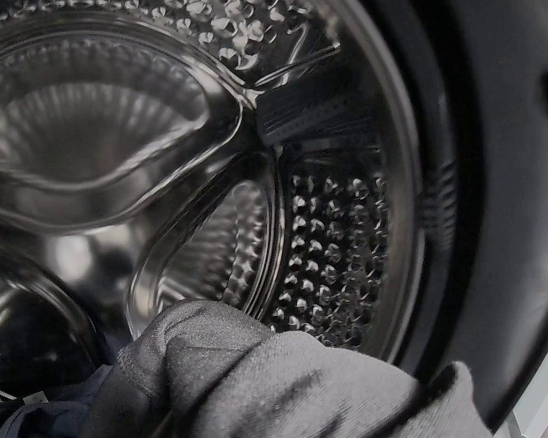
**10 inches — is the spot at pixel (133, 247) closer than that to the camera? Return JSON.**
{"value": true}

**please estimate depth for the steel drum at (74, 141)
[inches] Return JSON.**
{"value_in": 6.7}

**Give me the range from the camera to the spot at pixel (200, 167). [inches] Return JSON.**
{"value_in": 10.3}

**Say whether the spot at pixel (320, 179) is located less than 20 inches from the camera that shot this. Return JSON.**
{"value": true}

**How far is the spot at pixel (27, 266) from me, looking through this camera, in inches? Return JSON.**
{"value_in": 5.9}

